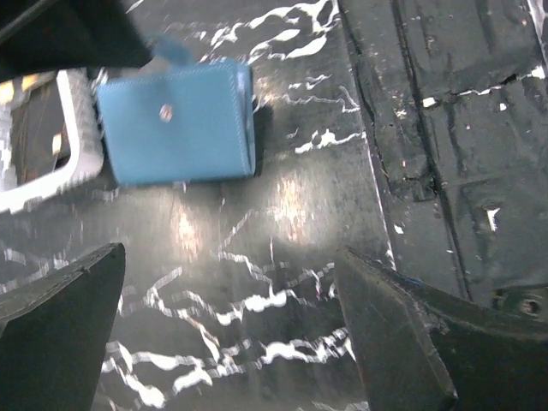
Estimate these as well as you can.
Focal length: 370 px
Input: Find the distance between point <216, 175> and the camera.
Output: 24.8 cm
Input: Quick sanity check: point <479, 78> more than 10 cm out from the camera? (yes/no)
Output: yes
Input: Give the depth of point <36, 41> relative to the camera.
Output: 15.1 cm
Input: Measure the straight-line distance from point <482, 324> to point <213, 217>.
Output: 20.6 cm
